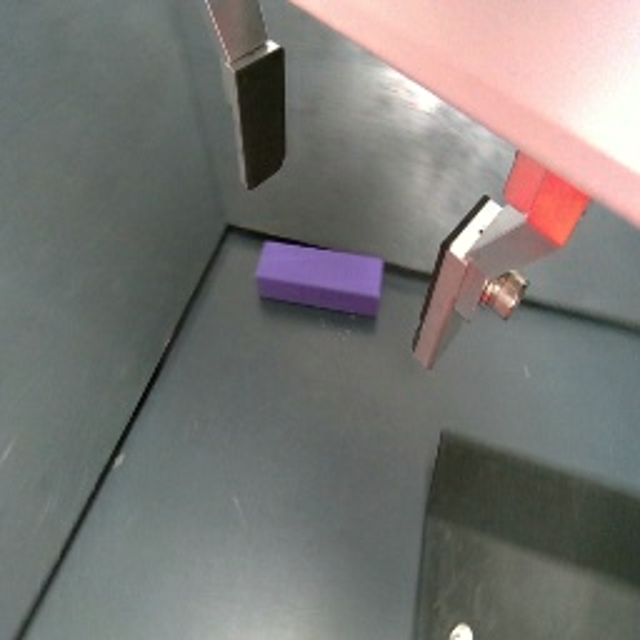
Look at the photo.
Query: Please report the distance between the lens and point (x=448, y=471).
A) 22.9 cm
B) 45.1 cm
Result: A) 22.9 cm
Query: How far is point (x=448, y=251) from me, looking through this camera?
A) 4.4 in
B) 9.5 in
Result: A) 4.4 in
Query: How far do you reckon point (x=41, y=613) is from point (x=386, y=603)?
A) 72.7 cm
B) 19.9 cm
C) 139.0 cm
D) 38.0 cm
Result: B) 19.9 cm
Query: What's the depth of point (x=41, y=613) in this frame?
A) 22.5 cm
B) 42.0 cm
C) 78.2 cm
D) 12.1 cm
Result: A) 22.5 cm
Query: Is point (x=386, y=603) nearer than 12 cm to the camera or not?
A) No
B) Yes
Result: A) No
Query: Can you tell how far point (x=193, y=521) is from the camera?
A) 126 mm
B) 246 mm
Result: B) 246 mm
